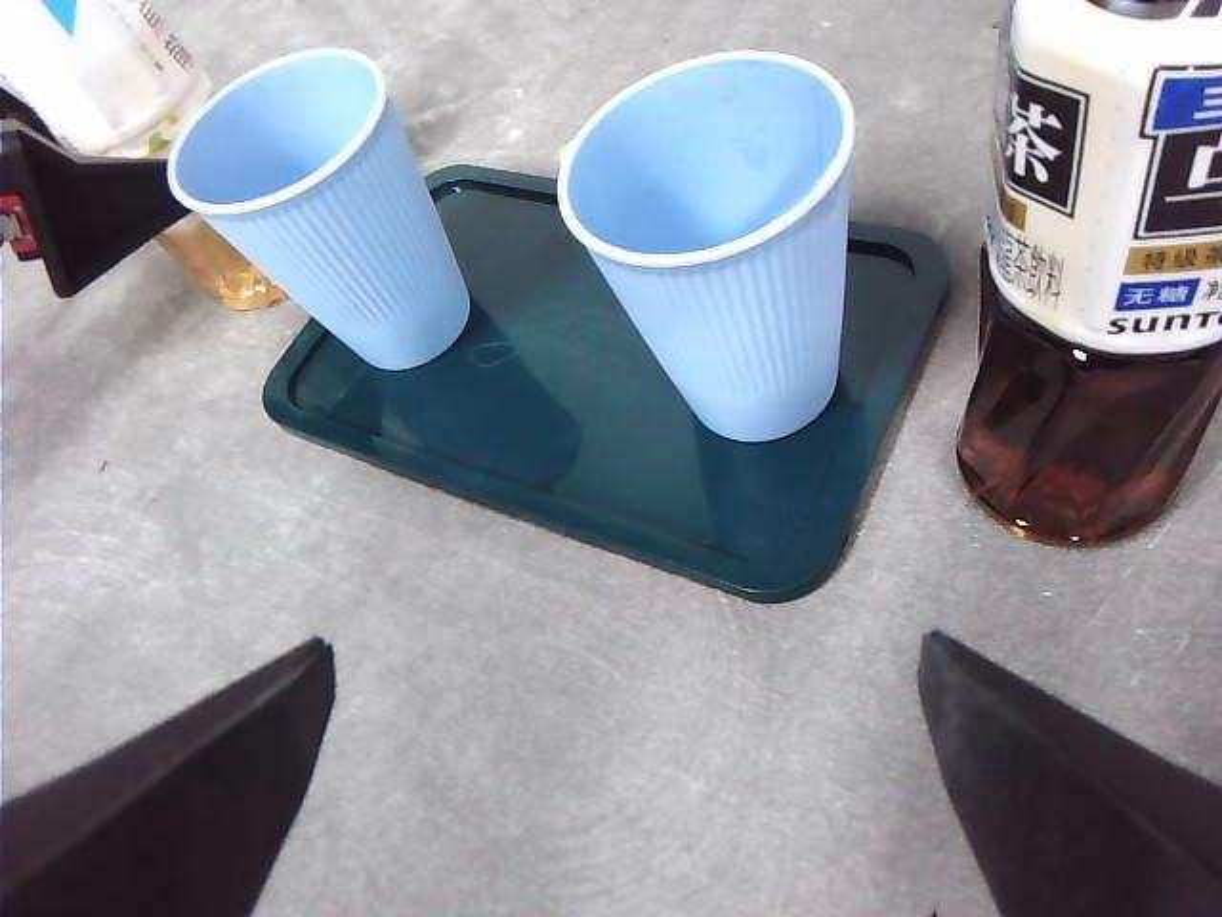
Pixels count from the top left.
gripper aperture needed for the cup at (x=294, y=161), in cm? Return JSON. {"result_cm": 7}
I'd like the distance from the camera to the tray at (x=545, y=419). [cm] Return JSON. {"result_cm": 35}
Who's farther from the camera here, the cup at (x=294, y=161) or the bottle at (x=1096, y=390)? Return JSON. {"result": "cup"}
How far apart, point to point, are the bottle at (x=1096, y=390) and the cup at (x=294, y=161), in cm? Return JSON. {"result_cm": 30}
